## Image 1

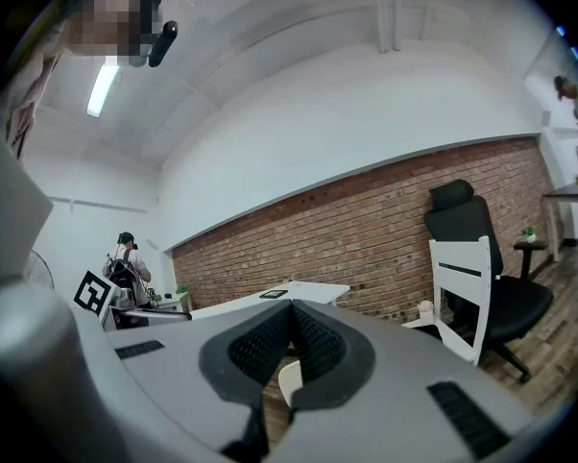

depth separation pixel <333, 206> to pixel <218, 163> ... 35.0 centimeters
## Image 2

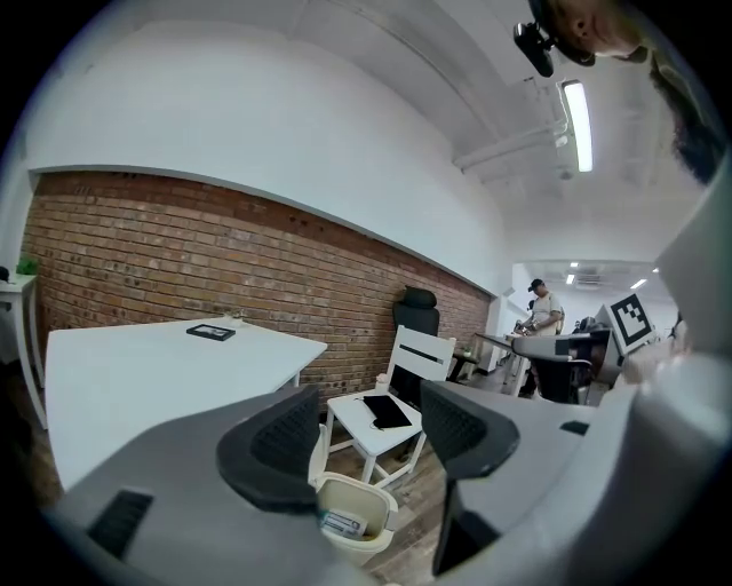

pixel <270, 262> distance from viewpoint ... 87.3 centimeters
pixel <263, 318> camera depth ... 87.1 centimeters
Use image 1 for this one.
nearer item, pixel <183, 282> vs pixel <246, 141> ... pixel <246, 141>
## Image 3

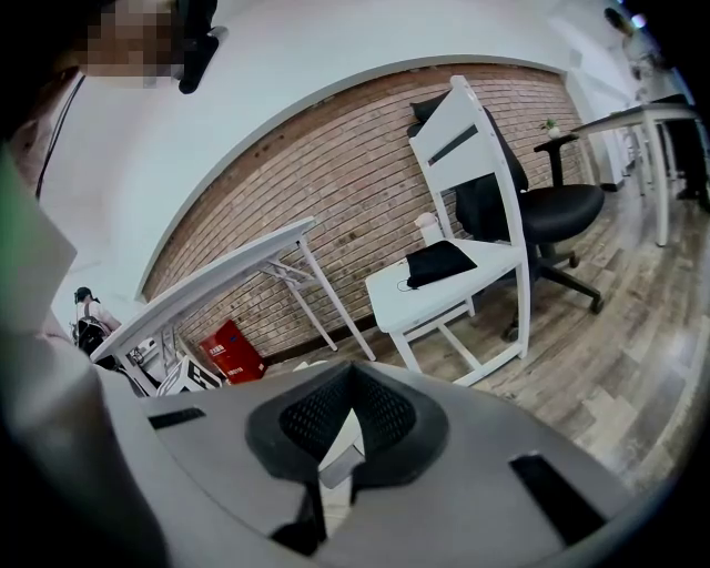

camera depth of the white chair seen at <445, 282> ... 35.7 centimeters
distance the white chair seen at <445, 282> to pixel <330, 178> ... 83.0 centimeters
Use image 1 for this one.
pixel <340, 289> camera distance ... 64.0 centimeters
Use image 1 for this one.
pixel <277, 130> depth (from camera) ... 112.2 centimeters
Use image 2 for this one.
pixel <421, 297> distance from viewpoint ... 134.6 centimeters
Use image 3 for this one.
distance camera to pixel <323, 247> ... 96.6 centimeters
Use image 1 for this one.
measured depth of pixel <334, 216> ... 104.7 centimeters
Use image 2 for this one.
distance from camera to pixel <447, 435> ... 6.4 centimeters
